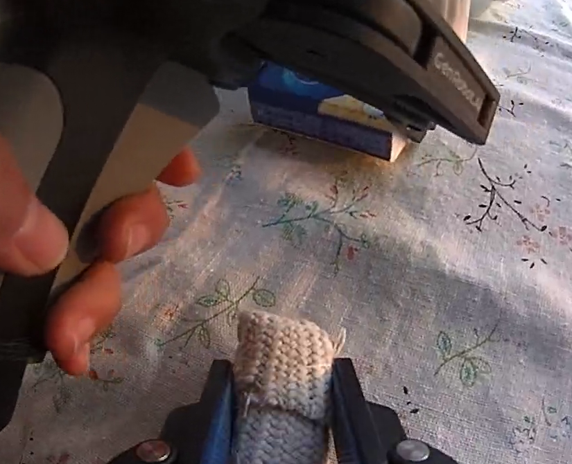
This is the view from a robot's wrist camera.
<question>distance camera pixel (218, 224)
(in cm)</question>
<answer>17.2</answer>
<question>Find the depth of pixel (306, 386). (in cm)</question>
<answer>10.5</answer>
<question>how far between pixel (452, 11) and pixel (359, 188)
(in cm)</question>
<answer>10.8</answer>
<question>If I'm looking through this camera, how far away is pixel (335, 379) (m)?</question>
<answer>0.106</answer>
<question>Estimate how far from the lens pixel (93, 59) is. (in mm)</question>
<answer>75</answer>
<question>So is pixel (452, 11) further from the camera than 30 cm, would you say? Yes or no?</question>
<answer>No.</answer>
